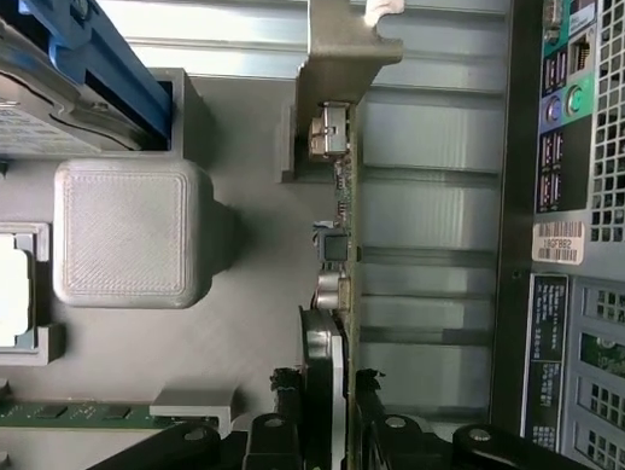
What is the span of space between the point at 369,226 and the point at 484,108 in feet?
0.268

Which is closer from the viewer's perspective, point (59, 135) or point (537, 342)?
point (59, 135)

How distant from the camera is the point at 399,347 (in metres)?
0.238

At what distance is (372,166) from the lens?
9.33 inches

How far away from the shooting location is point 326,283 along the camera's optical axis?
0.512ft

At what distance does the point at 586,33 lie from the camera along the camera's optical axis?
0.192m

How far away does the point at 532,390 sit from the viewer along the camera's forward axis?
22.5 cm

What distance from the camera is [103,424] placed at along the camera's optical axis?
7.83 inches

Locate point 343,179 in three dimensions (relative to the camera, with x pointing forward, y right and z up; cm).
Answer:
(15.2, 1.0, 1.8)

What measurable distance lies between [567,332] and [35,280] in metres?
0.250

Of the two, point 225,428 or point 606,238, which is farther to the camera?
point 225,428

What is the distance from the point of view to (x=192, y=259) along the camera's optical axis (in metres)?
0.089

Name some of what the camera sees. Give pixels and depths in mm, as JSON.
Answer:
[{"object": "gpu", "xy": [337, 254], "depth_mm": 152}]

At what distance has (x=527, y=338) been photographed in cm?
22.5

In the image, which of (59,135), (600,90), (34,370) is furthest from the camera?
(34,370)

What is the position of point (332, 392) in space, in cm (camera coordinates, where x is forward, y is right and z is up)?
(13.5, 0.6, -4.5)

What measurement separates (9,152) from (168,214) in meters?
0.154

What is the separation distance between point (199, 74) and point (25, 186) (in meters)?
0.099
